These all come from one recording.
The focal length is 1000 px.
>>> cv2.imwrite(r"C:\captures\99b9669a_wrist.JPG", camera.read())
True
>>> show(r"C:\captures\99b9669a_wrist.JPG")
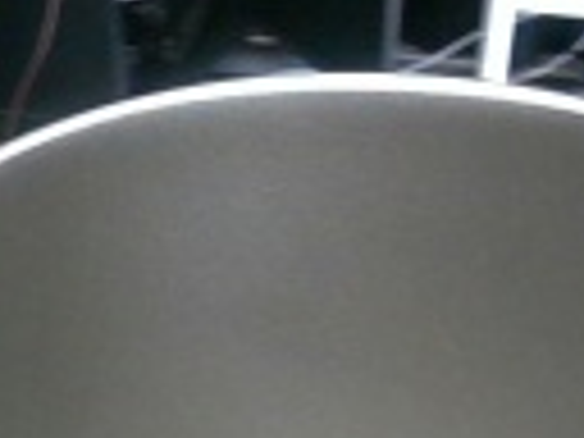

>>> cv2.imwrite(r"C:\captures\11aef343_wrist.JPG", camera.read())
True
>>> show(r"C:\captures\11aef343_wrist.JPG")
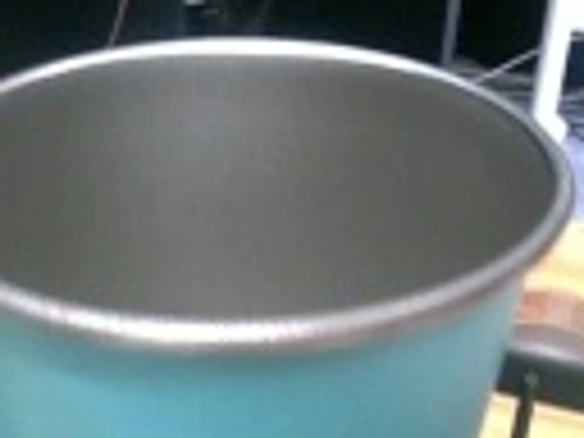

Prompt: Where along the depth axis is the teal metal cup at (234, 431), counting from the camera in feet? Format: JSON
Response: {"value_ft": 0.3}

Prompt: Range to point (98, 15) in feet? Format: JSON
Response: {"value_ft": 4.9}

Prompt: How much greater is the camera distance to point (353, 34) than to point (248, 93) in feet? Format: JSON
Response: {"value_ft": 5.9}

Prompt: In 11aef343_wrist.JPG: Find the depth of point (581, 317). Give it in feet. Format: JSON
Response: {"value_ft": 1.3}

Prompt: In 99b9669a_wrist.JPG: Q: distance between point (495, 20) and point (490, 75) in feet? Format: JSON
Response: {"value_ft": 0.3}

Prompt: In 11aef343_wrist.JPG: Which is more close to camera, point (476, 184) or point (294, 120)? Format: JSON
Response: {"value": "point (476, 184)"}

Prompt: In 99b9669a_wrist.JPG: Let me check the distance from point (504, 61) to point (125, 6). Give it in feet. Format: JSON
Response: {"value_ft": 2.2}

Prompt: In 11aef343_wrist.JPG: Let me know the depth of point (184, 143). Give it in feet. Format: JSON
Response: {"value_ft": 0.6}

